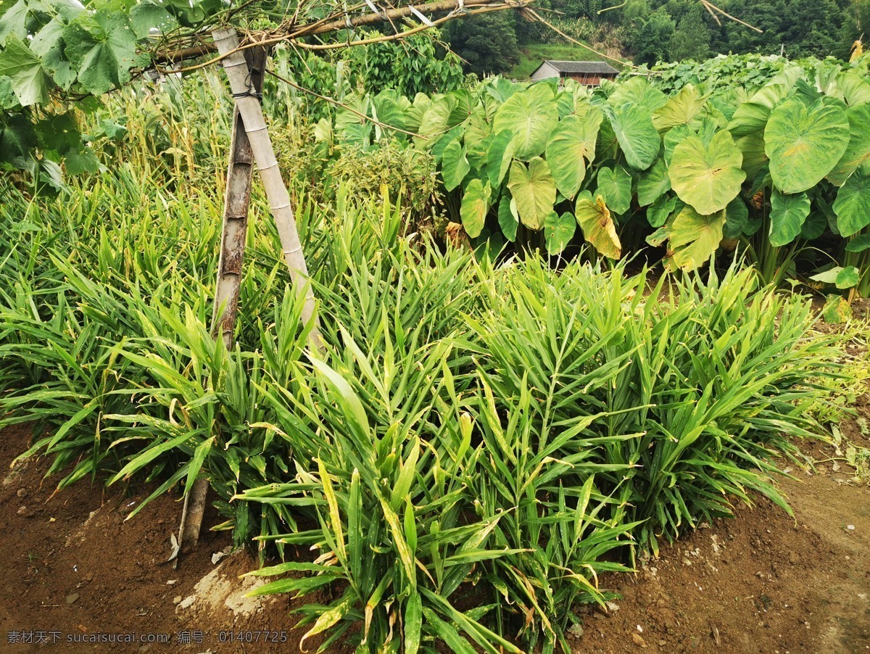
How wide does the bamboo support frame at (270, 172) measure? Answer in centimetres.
roughly 6 cm
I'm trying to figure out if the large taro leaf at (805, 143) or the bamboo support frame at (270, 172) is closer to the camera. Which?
the bamboo support frame
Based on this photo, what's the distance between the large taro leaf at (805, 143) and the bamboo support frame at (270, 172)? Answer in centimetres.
roughly 329 cm
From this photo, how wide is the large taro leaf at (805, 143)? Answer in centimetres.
roughly 47 cm
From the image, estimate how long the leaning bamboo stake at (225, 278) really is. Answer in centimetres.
roughly 188 cm
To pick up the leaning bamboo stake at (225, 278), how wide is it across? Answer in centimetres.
roughly 8 cm
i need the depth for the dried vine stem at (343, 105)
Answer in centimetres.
roughly 277 cm
